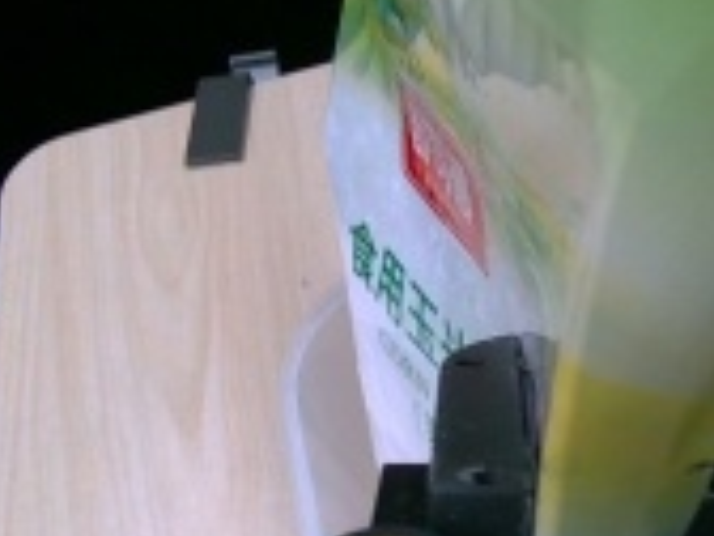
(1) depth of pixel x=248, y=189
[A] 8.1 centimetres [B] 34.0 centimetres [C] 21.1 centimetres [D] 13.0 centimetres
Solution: B
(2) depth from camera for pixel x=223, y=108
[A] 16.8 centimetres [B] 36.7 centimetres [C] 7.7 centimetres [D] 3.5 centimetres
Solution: B
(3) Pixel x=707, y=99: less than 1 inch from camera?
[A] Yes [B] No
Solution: B
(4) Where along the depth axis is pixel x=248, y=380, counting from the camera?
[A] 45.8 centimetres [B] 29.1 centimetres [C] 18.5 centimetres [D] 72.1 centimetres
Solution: B
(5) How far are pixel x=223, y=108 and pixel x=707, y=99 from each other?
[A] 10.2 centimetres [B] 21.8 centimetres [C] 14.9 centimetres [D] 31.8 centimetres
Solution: D
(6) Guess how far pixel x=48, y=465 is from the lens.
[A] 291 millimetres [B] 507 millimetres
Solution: A
